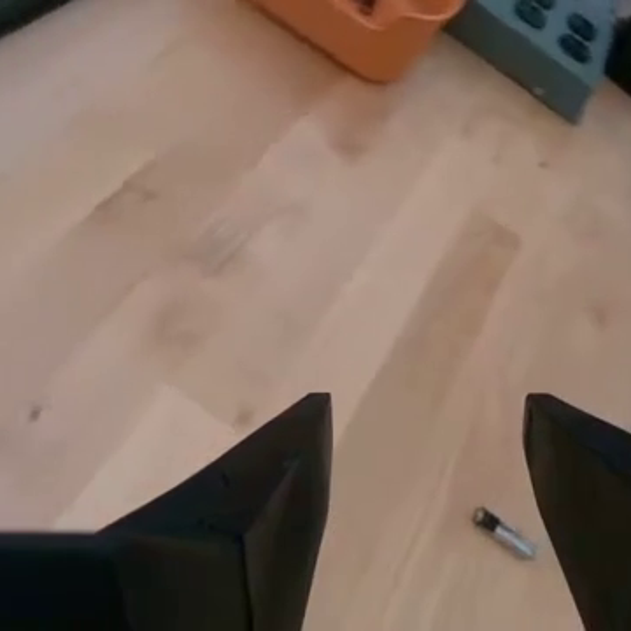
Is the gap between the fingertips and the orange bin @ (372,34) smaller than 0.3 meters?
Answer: Nope
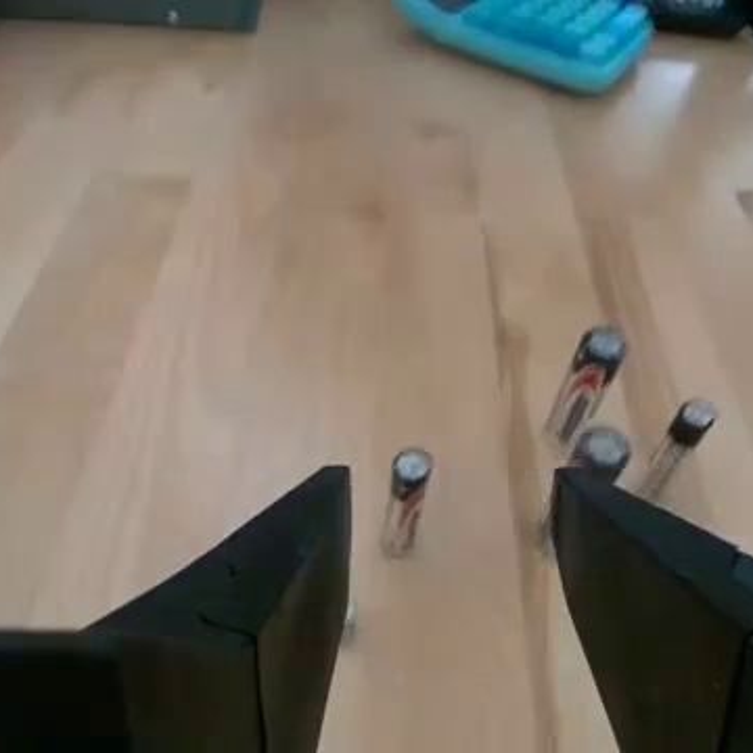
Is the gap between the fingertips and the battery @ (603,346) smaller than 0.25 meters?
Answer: Yep
